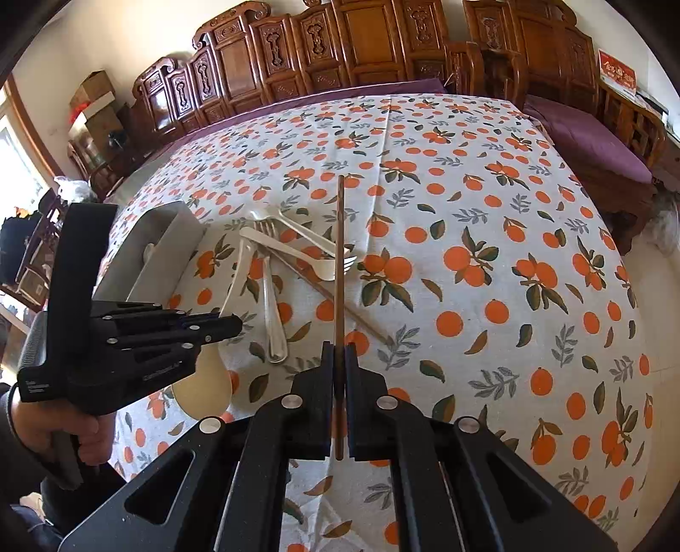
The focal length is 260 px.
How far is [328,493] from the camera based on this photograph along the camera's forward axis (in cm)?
13.5

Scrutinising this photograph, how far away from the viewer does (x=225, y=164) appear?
44.6 centimetres

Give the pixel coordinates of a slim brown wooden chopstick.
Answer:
(340, 254)

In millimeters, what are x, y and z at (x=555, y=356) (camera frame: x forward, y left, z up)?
(144, -166, -53)

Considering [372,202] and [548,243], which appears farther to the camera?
[372,202]

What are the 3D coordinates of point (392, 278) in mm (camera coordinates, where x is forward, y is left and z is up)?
(217, -45, 7)

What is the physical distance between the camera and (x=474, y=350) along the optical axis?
16.8 cm

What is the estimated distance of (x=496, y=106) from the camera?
0.39 metres

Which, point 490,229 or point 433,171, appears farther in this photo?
point 433,171

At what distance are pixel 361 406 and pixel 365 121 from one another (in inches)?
18.88

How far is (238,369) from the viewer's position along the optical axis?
20.1cm

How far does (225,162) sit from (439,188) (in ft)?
1.37

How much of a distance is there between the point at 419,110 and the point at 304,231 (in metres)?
0.38

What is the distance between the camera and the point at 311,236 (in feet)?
0.83

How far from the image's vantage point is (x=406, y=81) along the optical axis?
2.886ft

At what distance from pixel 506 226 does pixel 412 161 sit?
0.15 metres

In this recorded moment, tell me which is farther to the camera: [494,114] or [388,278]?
[494,114]

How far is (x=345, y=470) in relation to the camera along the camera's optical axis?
143 millimetres
